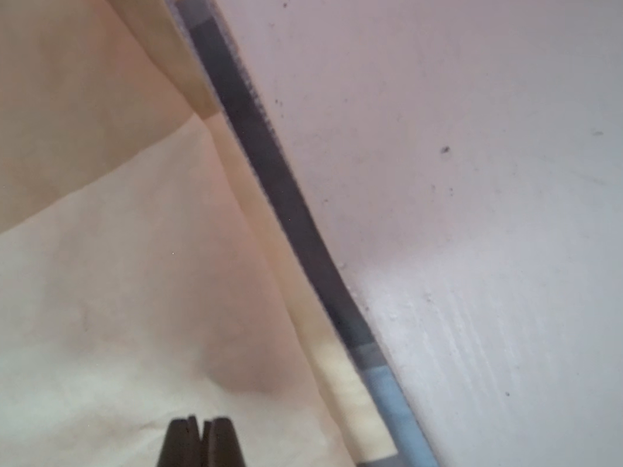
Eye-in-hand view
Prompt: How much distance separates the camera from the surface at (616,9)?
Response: Maybe 13.6 centimetres.

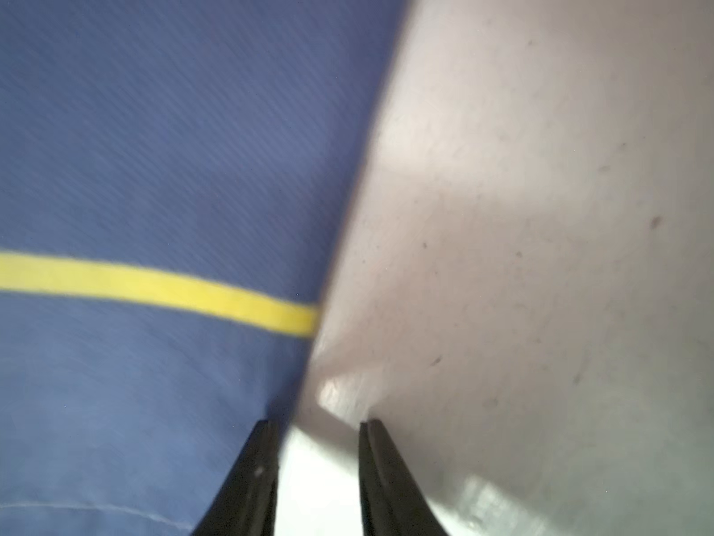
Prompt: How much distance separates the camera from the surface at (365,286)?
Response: Maybe 9.2 centimetres.

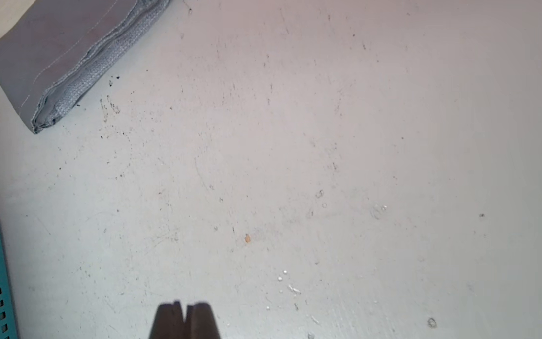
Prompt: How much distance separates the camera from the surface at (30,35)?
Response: Maybe 27.3 centimetres.

